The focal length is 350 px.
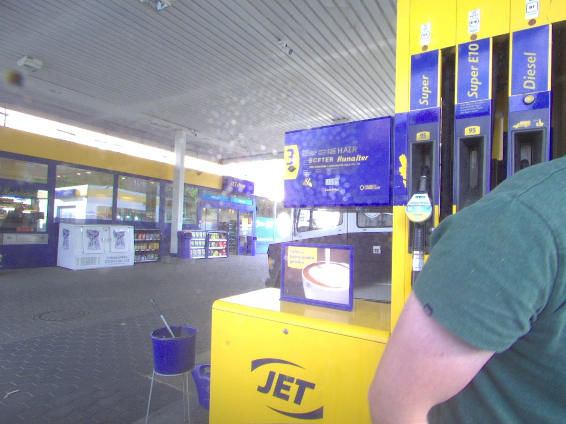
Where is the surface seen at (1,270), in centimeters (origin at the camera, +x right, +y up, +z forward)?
(-692, -138, 845)

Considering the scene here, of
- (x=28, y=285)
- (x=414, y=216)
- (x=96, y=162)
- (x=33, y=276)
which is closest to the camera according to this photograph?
(x=414, y=216)

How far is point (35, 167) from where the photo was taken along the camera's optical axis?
1017 centimetres

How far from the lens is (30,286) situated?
7.07 metres

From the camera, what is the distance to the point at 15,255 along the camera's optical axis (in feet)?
29.3

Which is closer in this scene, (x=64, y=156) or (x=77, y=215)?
(x=64, y=156)

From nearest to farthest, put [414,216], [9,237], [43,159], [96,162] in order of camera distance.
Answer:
[414,216]
[9,237]
[43,159]
[96,162]

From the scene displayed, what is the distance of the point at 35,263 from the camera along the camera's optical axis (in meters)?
9.28

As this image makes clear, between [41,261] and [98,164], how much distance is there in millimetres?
3124

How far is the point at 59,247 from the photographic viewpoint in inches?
383

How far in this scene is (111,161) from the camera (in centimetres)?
1103

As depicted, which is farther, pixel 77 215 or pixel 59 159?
pixel 77 215

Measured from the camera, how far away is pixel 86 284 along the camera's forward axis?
7.70 meters

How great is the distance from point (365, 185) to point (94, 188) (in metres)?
16.8

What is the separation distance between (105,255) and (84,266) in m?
0.65

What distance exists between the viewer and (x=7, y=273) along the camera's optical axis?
8.11 m

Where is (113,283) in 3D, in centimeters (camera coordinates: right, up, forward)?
(-394, -162, 802)

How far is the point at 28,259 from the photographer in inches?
361

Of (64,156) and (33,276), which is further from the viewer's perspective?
(64,156)

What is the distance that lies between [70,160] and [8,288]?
4.36 metres

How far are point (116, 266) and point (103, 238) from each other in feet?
3.02

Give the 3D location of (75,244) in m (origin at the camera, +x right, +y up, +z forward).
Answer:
(-5.60, -0.84, 9.32)

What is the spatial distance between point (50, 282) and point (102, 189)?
31.1ft
